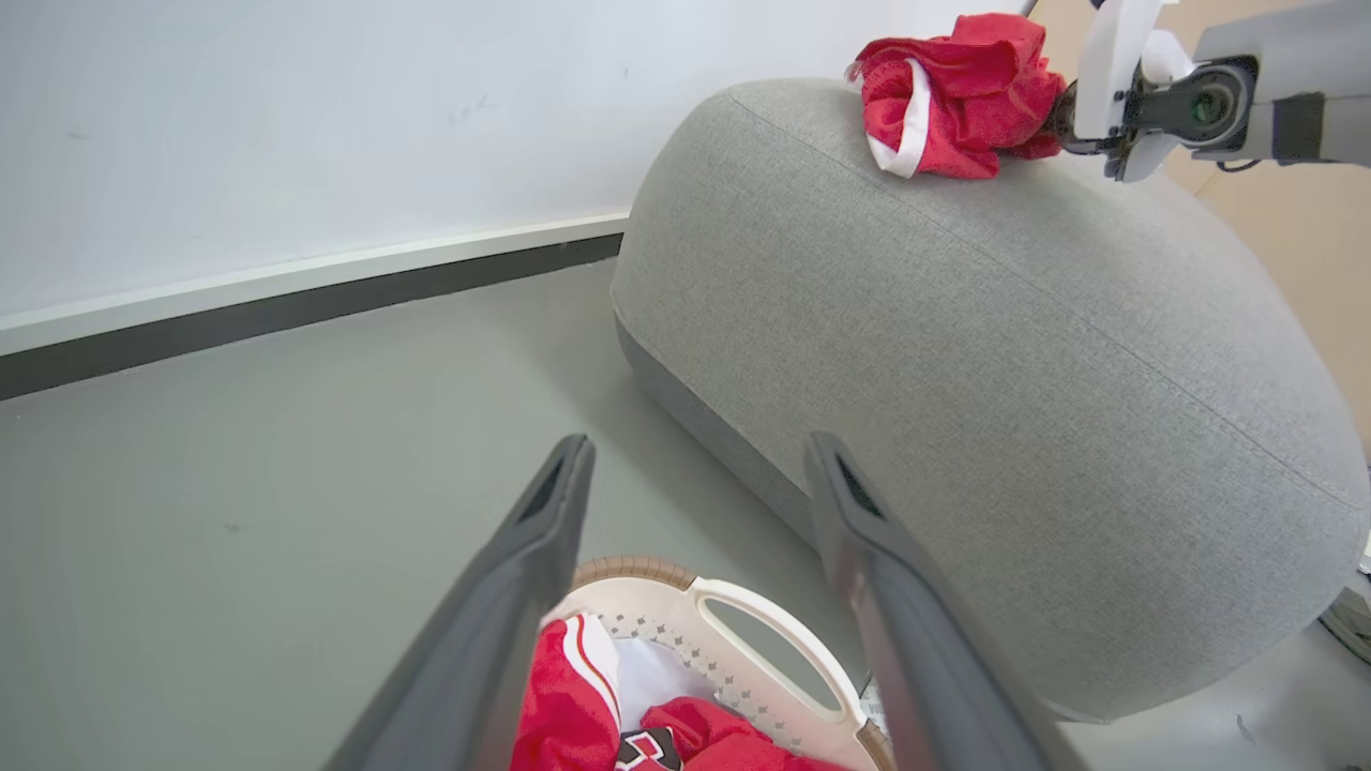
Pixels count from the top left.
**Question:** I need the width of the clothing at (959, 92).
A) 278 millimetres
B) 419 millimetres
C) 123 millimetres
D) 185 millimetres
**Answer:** C

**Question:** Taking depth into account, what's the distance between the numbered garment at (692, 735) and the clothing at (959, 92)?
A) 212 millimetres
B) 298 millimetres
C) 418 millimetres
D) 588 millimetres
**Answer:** C

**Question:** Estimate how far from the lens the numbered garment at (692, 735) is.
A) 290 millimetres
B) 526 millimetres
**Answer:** A

